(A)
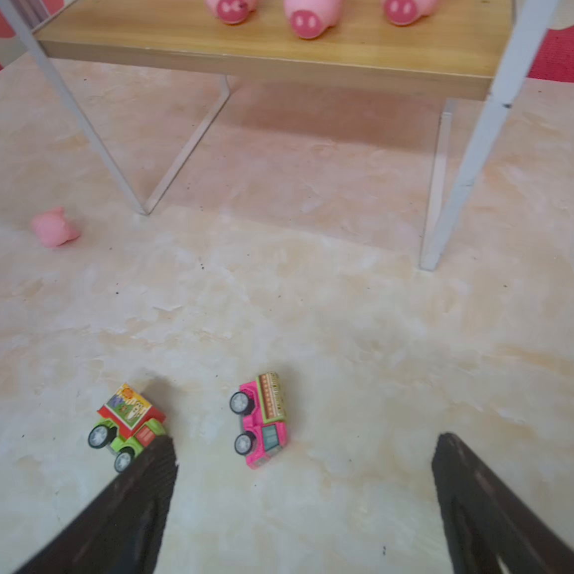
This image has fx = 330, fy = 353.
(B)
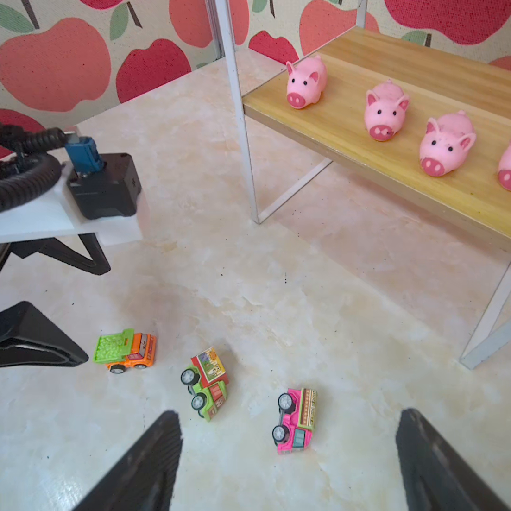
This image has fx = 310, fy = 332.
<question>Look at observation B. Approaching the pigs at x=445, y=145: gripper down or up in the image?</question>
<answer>up</answer>
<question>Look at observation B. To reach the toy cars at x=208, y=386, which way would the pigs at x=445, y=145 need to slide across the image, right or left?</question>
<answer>left</answer>
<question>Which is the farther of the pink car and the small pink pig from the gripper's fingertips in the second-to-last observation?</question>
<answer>the small pink pig</answer>
